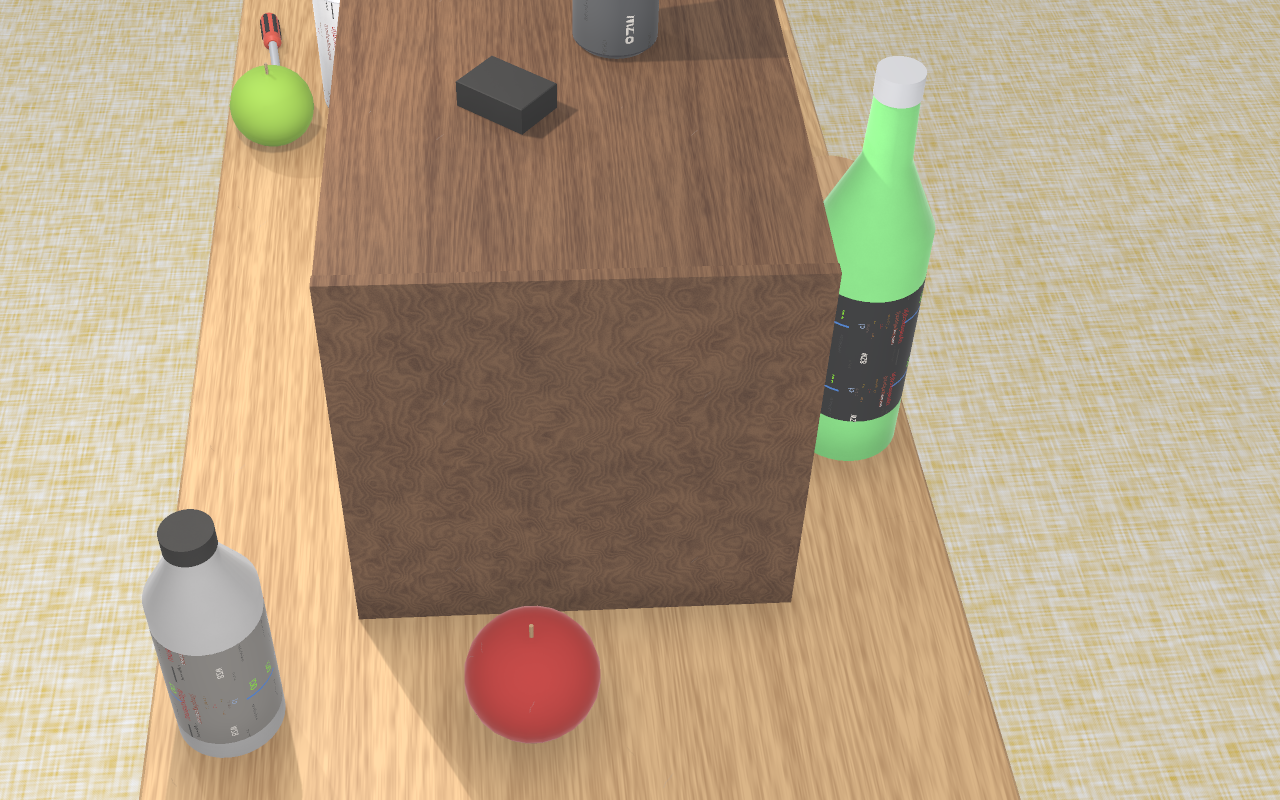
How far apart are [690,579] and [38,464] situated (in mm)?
1277

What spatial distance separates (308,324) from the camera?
1.245 m

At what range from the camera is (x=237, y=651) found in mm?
914

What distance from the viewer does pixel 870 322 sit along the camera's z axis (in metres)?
1.068

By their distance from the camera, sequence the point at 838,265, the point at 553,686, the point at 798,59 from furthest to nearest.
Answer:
the point at 798,59 → the point at 553,686 → the point at 838,265

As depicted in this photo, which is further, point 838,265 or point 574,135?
point 574,135

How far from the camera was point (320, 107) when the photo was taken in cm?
144.2

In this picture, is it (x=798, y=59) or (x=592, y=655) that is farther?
(x=798, y=59)

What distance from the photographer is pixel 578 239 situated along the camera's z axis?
886 mm

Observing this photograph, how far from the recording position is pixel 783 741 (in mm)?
996

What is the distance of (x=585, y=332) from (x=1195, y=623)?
4.212ft

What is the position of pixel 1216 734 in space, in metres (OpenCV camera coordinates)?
(0.640, 0.372, 1.825)

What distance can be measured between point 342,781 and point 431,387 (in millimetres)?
246

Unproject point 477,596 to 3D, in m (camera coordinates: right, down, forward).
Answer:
(-0.103, 0.125, 1.043)

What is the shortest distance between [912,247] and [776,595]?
0.240 metres

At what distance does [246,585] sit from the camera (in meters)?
0.907

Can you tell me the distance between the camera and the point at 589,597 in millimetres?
1053
